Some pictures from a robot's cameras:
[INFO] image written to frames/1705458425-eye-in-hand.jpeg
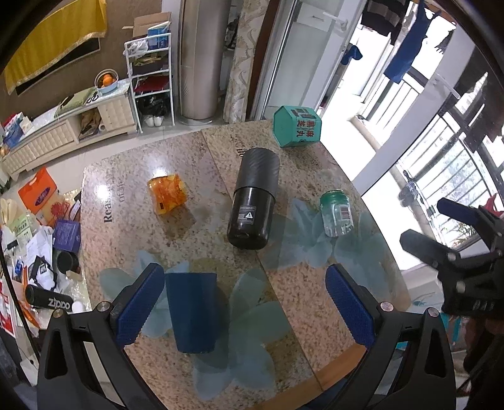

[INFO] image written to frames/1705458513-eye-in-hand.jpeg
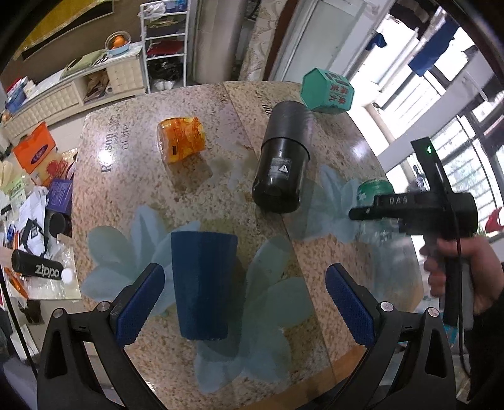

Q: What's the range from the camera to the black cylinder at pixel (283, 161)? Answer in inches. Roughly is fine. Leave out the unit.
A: 9
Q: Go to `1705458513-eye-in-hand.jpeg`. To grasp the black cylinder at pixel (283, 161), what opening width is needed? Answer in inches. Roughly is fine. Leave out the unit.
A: 3
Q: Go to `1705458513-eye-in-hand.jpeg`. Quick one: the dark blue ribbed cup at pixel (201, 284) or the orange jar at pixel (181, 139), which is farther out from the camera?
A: orange jar
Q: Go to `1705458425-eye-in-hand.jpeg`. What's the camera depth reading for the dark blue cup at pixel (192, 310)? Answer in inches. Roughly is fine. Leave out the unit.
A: 8
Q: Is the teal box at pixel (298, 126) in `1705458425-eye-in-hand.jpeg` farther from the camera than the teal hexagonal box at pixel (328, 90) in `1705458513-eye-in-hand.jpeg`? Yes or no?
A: Yes.
